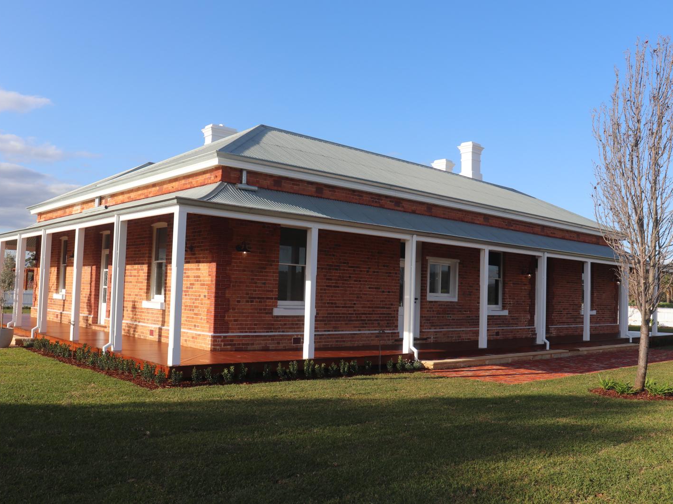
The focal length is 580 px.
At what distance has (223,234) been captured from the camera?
1107 cm

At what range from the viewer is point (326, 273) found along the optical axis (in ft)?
40.9

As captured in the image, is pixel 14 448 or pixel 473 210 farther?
pixel 473 210

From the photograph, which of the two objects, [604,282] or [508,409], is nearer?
[508,409]

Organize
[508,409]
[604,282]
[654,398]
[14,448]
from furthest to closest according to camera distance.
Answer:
[604,282] → [654,398] → [508,409] → [14,448]

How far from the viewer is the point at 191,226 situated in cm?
1186

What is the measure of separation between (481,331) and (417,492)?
971 centimetres

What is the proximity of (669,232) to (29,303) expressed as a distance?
3000 centimetres

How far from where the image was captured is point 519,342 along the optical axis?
16.5 m

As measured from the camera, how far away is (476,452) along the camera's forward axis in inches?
225

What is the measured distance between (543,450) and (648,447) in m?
1.25

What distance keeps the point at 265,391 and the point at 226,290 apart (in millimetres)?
2963

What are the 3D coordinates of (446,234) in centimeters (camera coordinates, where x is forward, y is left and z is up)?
(1325, -250, 41)

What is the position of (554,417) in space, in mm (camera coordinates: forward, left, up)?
(7535, -2810, -2134)

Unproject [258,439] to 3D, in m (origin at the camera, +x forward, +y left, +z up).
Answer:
(5.87, 0.79, -1.91)

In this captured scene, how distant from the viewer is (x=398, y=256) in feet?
45.4

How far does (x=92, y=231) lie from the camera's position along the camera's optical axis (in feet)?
50.8

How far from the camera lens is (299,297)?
1211cm

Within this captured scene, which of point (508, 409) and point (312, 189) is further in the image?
point (312, 189)

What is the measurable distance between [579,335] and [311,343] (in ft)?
40.5

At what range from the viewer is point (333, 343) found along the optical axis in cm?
1258

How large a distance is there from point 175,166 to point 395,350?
607 cm

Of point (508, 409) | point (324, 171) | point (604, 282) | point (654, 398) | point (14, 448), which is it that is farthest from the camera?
point (604, 282)
